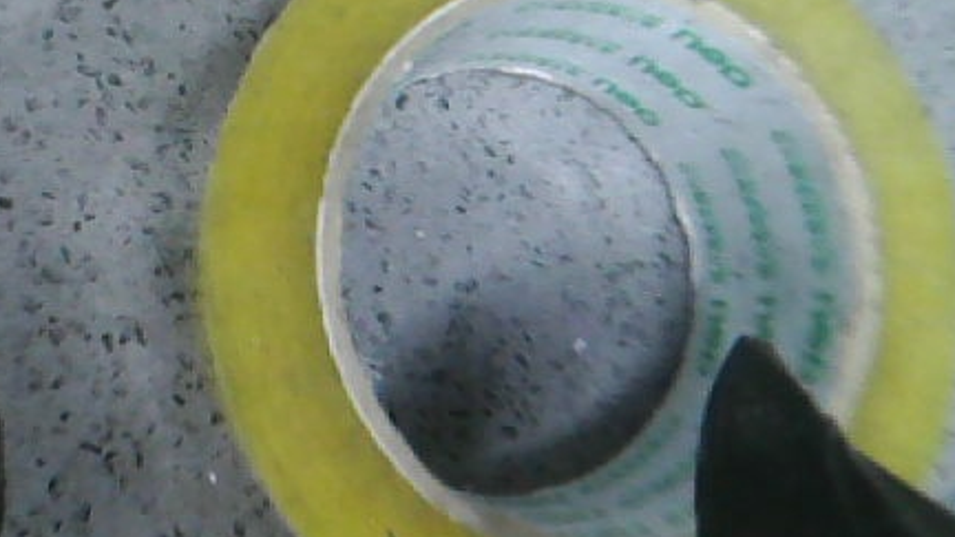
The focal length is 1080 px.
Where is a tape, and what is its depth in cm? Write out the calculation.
Location: (768, 102)
Edges: (297, 533), (850, 5)
Apparent size = sqrt((850 - 297)**2 + (533 - 5)**2) = 765 px
Physical size ~ 11.3 cm
Depth = focal length * physical size / apparent size = 1080 * 11.3 / 765 = 16.0 cm
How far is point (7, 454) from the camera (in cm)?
17.5
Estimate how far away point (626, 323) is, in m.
0.201
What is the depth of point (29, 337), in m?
0.179
